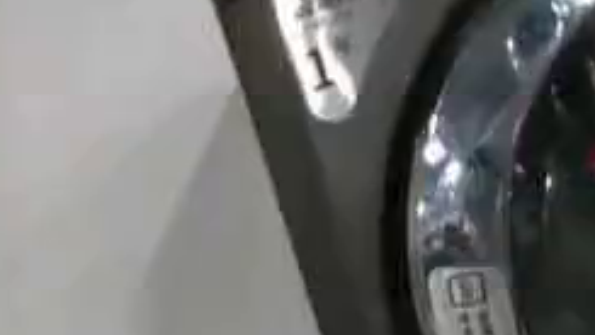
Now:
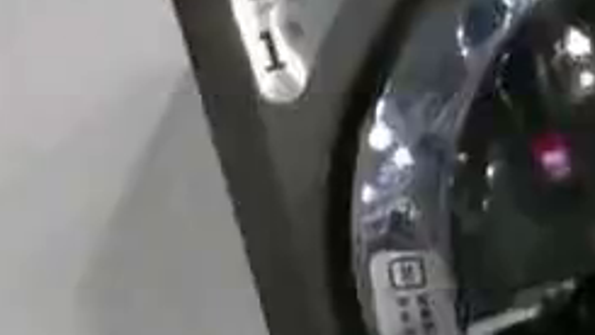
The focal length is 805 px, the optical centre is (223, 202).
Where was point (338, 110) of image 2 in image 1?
[390, 126]
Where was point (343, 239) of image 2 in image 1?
[400, 256]
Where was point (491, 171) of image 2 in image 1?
[549, 182]
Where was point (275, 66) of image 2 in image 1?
[324, 84]
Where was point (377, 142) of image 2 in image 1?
[430, 156]
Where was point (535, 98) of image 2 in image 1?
[591, 106]
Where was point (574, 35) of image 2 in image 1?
out of view
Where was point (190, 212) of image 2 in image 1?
[242, 230]
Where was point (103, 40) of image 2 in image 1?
[151, 62]
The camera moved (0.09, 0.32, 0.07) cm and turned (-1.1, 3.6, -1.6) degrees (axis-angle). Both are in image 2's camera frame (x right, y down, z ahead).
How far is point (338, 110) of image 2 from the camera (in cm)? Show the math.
In image 1: (390, 126)
Lens distortion: small
With the camera's turn undone = (390, 126) rotated by (1.1, -3.6, 1.6) degrees = (340, 115)
Disparity in y = 115 - 110 = 5 px, too small to triangulate
Depth: about 63.2 cm
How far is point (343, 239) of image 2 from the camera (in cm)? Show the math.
In image 1: (400, 256)
Lens distortion: small
With the camera's turn undone = (400, 256) rotated by (1.1, -3.6, 1.6) degrees = (346, 244)
Disparity in y = 244 - 239 = 5 px, too small to triangulate
Depth: about 63.1 cm
